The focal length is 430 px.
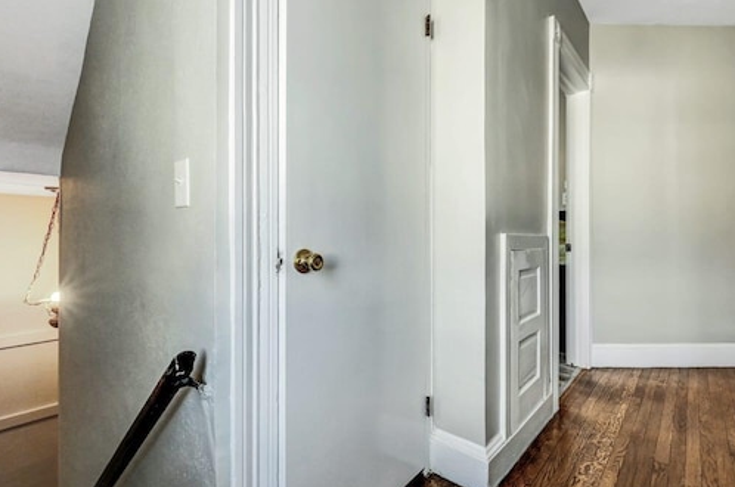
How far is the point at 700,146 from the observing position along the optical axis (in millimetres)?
2900

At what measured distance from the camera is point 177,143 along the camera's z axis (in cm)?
119

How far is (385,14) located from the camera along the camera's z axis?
4.62ft

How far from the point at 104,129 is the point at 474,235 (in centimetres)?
145

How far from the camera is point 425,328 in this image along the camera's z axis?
1645 mm

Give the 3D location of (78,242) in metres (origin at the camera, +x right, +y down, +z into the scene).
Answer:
(-1.21, -0.01, 1.86)

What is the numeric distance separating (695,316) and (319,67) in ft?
10.3

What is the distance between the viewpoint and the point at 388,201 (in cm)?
145

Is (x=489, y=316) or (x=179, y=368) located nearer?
(x=179, y=368)

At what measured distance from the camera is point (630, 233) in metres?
2.96

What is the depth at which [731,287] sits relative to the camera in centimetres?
289

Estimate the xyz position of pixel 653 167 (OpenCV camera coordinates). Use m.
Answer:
(2.03, -0.54, 2.94)

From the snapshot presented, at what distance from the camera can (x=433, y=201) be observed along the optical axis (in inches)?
64.9

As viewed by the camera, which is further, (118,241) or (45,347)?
(45,347)

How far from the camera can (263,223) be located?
1.06 m

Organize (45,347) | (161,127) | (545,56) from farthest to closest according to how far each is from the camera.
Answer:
(45,347) > (545,56) > (161,127)

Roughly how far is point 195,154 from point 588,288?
2.72 meters

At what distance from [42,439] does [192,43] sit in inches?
160

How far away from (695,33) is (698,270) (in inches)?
66.4

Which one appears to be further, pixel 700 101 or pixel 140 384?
pixel 700 101

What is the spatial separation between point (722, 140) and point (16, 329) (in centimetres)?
561

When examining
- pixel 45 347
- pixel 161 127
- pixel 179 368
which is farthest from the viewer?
pixel 45 347

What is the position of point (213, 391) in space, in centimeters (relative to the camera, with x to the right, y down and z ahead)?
(-37, 35, 106)
